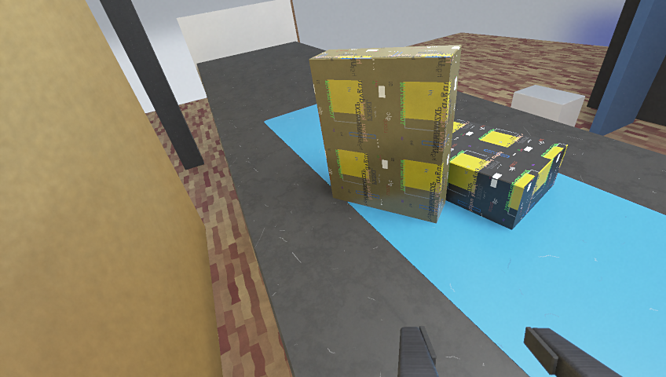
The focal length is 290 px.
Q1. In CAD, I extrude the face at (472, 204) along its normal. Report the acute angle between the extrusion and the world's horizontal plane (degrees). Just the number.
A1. 0

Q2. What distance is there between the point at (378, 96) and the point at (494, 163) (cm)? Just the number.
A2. 14.5

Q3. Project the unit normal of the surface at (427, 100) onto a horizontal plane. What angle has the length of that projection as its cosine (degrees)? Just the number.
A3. 0

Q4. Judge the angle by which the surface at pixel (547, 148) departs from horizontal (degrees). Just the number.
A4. 0

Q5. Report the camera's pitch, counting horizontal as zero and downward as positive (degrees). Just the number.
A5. 35

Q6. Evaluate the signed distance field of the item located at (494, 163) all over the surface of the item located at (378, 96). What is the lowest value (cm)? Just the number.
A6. 0.5

